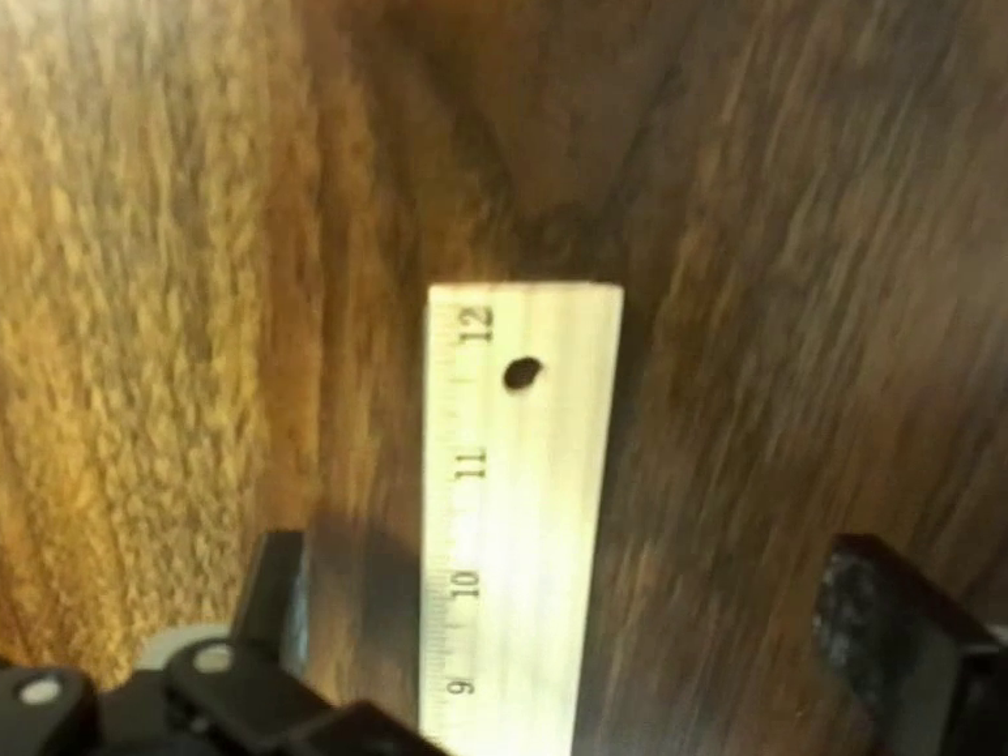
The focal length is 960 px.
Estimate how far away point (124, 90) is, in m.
0.14
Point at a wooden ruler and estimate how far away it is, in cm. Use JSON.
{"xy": [520, 344], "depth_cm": 15.7}
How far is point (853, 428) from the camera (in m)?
0.17
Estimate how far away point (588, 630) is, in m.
0.19
